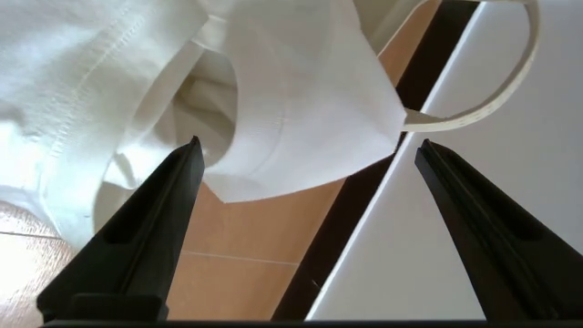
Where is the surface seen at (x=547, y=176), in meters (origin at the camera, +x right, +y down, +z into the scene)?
(0.430, 0.020, 0.495)

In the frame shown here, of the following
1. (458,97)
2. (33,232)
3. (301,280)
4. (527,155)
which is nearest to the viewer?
(33,232)

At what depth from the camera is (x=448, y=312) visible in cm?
53.9

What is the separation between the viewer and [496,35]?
2.029 ft

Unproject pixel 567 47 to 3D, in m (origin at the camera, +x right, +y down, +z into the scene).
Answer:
(0.492, -0.208, 0.525)

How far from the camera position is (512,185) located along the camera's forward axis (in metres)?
0.525

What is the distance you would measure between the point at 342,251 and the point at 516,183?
1.269 ft

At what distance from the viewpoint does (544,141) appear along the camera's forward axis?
512 mm

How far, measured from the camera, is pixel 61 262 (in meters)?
0.458

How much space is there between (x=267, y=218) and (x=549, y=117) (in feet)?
1.870

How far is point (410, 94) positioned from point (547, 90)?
0.851 ft

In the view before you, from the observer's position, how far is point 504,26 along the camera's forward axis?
61.2 cm

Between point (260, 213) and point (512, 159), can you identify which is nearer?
point (512, 159)

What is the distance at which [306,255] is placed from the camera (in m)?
0.795

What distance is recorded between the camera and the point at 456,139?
24.22 inches

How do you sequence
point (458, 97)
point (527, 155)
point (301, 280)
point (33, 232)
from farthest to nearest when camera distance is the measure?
point (301, 280)
point (458, 97)
point (527, 155)
point (33, 232)

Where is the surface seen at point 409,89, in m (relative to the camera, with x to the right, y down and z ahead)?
(0.291, -0.184, 0.728)

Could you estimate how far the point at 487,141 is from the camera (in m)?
0.573

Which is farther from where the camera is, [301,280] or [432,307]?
[301,280]

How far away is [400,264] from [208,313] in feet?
1.494

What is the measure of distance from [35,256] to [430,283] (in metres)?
0.676

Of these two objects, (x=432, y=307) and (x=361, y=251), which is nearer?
(x=432, y=307)

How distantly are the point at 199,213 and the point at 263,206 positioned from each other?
14.3 centimetres
